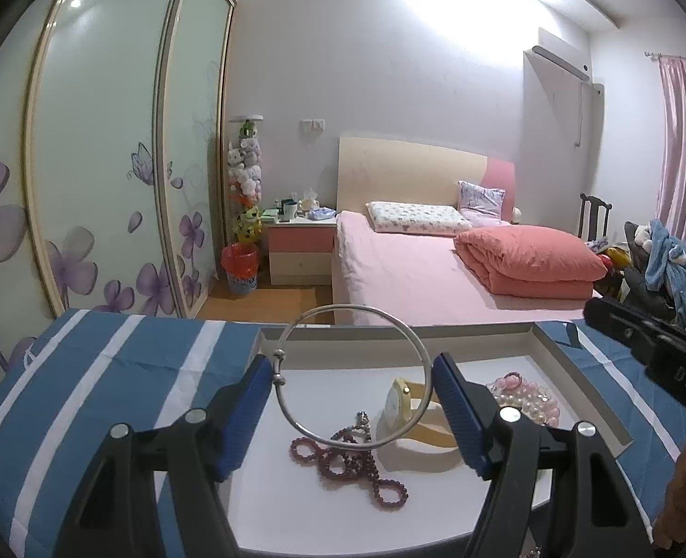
Which of pixel (396, 46) or pixel (568, 247) is the shorter distance from the camera? Answer: pixel (568, 247)
Now find how far pixel (264, 309) is from pixel (319, 508). (Unit: m) Answer: 1.65
how far away is pixel (319, 508) from the camera in this shot
(Unit: m) Answer: 0.14
camera to pixel (264, 309) distance pls
(Unit: m) Answer: 1.73
Quick one: depth of pixel (286, 265) in m? Answer: 1.94
How far is pixel (568, 247) to pixel (524, 85) in m? Answer: 1.81
Estimate the distance from the camera to pixel (524, 85). (Unit: m) Answer: 1.71
